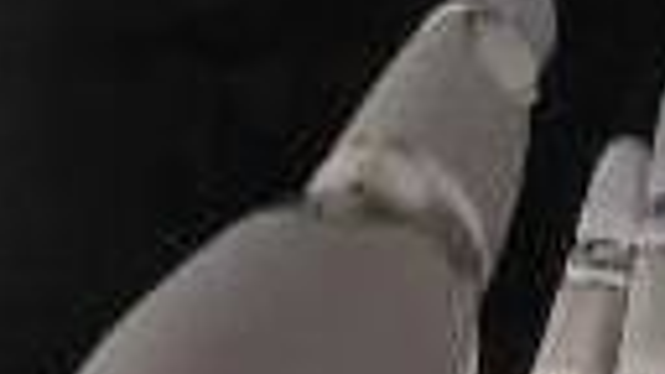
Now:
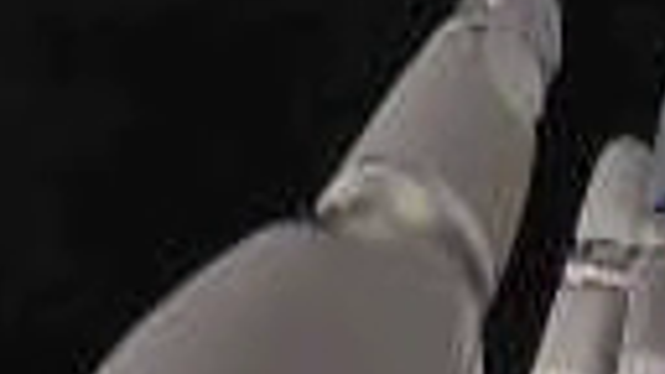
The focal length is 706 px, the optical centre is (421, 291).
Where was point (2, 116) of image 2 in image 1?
[154, 130]
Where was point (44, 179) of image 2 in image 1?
[213, 179]
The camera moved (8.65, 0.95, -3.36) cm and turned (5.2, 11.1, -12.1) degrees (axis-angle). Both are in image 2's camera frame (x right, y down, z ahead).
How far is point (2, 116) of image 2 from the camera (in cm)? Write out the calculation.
In image 1: (154, 130)
Lens distortion: too large to triangulate
Depth ≈ 82.6 cm
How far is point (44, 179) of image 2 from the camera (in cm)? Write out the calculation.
In image 1: (213, 179)
Lens distortion: too large to triangulate
Depth ≈ 78.8 cm
